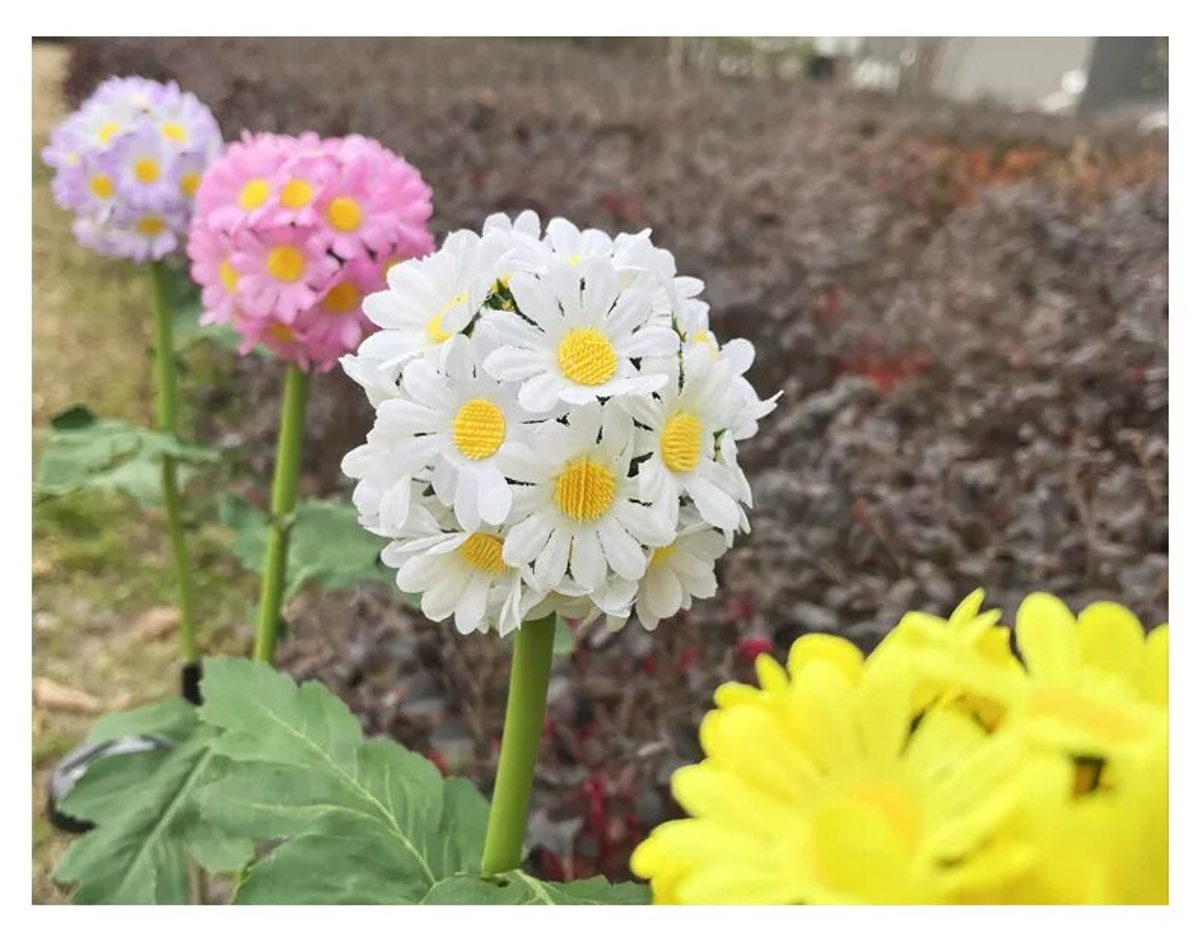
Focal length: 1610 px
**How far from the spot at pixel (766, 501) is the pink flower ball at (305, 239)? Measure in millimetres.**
361

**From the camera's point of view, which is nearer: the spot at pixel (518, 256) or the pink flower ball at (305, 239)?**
spot at pixel (518, 256)

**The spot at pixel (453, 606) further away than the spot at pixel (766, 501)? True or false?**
False

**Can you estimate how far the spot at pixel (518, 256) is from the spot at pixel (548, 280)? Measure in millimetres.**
17

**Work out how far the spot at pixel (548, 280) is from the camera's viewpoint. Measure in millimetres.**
487

